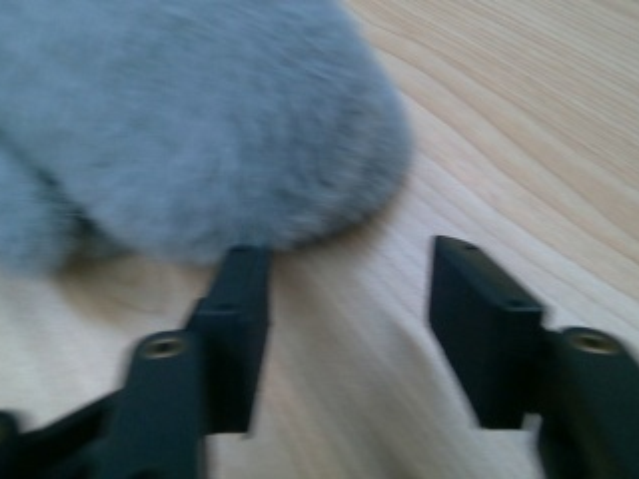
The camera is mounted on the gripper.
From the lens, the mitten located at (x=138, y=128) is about 4.6 inches away.
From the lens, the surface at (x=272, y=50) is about 4.4 inches away.
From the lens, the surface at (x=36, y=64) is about 4.6 inches away.
